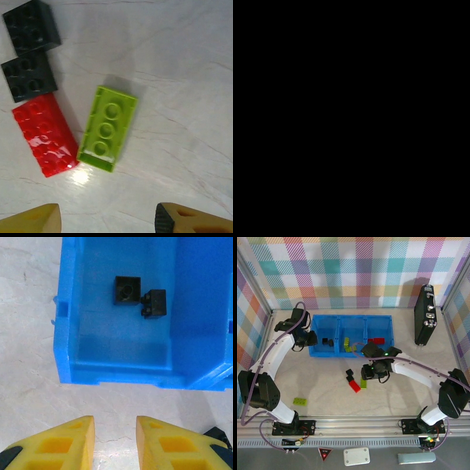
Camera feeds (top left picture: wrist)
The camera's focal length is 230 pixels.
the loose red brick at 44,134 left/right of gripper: Left.
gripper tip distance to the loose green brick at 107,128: 3.7 in.
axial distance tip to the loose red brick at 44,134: 3.7 in.
